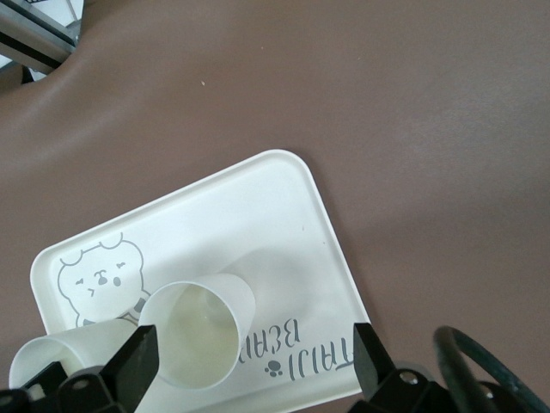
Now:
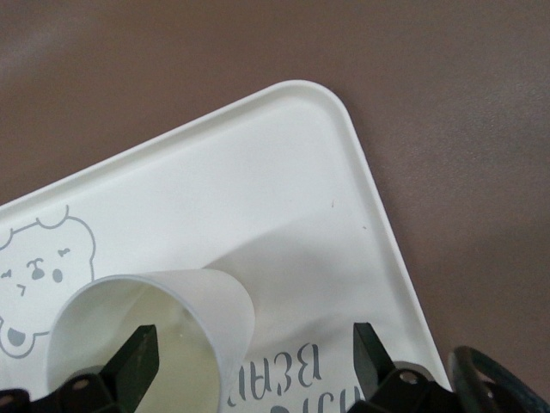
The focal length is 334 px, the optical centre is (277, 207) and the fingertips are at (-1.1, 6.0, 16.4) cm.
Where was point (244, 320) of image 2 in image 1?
[249, 307]
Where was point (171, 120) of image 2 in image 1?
[192, 174]
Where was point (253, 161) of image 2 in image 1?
[249, 201]
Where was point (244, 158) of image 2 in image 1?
[243, 199]
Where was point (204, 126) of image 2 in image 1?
[214, 179]
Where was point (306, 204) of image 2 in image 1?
[285, 228]
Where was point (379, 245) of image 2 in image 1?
[333, 253]
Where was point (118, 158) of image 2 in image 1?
[157, 202]
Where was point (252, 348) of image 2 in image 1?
[254, 323]
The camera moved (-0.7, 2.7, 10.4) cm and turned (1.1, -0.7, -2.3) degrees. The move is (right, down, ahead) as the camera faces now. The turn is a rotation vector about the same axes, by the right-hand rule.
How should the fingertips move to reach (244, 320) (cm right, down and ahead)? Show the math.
Match in image 1: (249, 307)
Lens distortion: small
Without the rotation = (249, 307) rotated by (-1.1, 0.7, 2.3) degrees = (249, 313)
Disparity in y = 313 - 320 = -7 px, too small to triangulate
Depth ≈ 18.0 cm
Right of the camera = (x - centre x) · depth / focal length = (244 - 277) · 18.0 / 334 = -1.8 cm
Down from the camera = (y - centre y) · depth / focal length = (320 - 207) · 18.0 / 334 = 6.1 cm
Offset = (right, down, depth) - fingertips = (-1.8, 6.1, 18.0) - (-1.1, 6.0, 16.4) = (-0.7, 0.1, 1.6) cm
Between the fingers? no
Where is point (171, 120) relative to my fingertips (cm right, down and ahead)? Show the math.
Match in image 1: (192, 174)
Lens distortion: small
Without the rotation = (192, 174) rotated by (-1.1, 0.7, 2.3) degrees = (198, 177)
Disparity in y = 177 - 120 = 57 px
Pixels from centre = 177 - 207 = -30 px
Depth = (focal length · move down - pixels from centre · move ahead) / disparity = (334 · 2.7 - (-30) · 10.4) / 57 = (901.8 - (-312)) / 57 = 1213.8 / 57 = 21.3 cm
Right of the camera = (x - centre x) · depth / focal length = (171 - 277) · 21.3 / 334 = -6.8 cm
Down from the camera = (y - centre y) · depth / focal length = (120 - 207) · 21.3 / 334 = -5.5 cm
Offset = (right, down, depth) - fingertips = (-6.8, -5.5, 21.3) - (-1.1, 6.0, 16.4) = (-5.7, -11.5, 4.9) cm
Between the fingers? no
